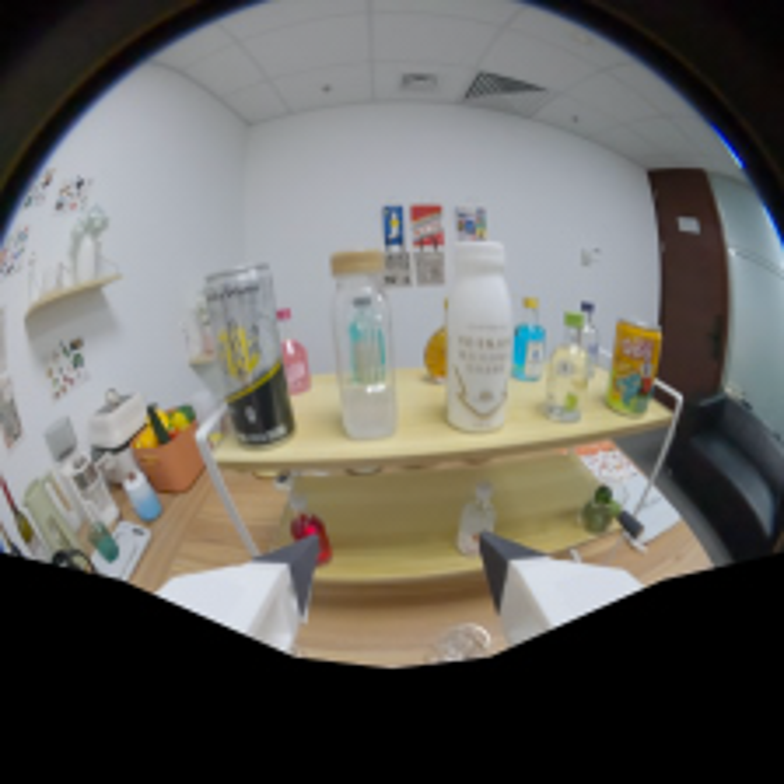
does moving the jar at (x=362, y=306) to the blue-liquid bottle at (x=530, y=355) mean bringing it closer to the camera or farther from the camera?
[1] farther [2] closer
[1] farther

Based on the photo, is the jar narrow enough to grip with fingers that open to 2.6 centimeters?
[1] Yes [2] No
[2] No

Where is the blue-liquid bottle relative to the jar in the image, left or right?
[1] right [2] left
[1] right

